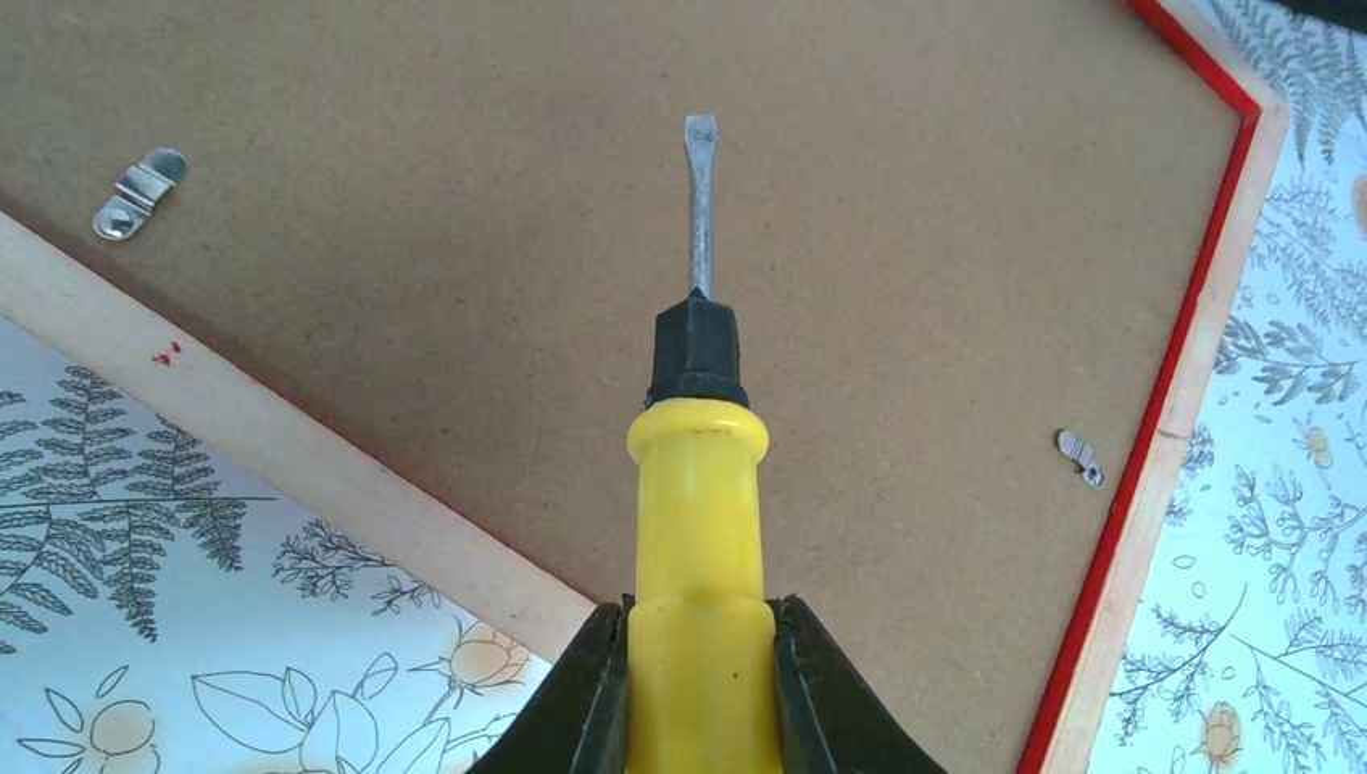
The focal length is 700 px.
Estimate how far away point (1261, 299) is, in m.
0.294
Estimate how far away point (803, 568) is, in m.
0.191
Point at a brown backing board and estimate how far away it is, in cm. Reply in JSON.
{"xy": [415, 241], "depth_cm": 17.5}
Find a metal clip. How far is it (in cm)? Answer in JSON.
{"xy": [149, 178], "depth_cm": 15.6}
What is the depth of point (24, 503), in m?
0.139
